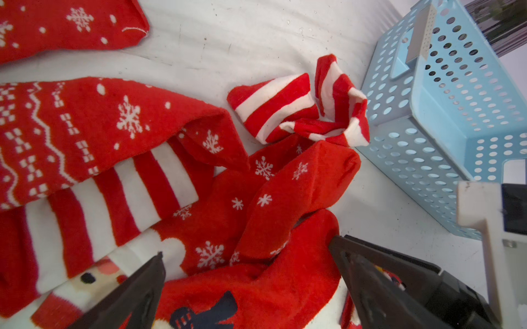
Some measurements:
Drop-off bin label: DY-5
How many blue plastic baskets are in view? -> One
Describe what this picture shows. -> Red and white festive fabric items, some with snowflakes and some with stripes, lie on a pale surface near a blue plastic basket, with black gripper parts in front.
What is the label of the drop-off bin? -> The drop-off bin is labelled DY-5.
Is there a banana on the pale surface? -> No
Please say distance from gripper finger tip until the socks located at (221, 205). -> The fingertips are 7.8 centimetres from the socks located at (221, 205).
